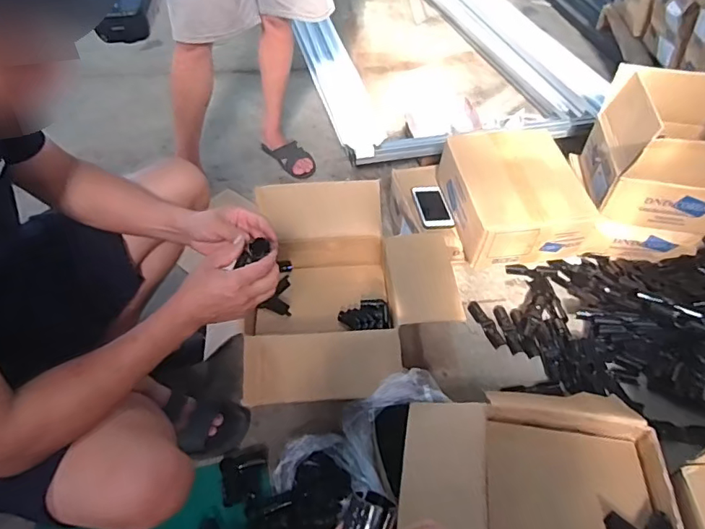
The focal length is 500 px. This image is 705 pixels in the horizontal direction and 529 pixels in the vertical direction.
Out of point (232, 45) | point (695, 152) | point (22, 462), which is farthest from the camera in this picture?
point (232, 45)

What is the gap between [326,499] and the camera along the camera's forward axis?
0.873 metres

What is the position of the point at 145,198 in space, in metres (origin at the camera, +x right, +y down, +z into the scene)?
(-0.338, -0.108, 0.823)

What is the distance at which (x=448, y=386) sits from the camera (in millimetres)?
1061

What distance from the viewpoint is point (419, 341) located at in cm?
113.5

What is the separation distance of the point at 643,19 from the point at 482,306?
1398 mm

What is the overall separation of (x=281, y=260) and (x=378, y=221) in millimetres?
249

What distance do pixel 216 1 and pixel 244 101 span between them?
0.667m

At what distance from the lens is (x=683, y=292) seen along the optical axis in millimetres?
1142

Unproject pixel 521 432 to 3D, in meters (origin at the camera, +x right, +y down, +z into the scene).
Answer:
(0.293, 0.292, 0.876)

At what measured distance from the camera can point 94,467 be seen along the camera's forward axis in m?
0.577

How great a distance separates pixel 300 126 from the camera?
1801mm

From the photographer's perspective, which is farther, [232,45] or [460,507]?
[232,45]

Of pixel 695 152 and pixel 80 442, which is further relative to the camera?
pixel 695 152

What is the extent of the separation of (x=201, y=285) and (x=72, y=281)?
32.0 centimetres

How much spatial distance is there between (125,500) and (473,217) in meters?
0.851

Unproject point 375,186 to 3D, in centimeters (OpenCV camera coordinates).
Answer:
(5.4, -18.5, 118.7)

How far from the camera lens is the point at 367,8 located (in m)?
2.519

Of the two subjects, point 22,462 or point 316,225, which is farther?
point 316,225

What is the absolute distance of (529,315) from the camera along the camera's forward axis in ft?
3.822

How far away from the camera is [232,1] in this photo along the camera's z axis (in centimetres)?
121.5

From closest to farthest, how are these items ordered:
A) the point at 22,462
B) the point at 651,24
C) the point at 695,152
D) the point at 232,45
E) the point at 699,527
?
the point at 22,462
the point at 699,527
the point at 695,152
the point at 651,24
the point at 232,45

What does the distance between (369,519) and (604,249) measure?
45.22 inches
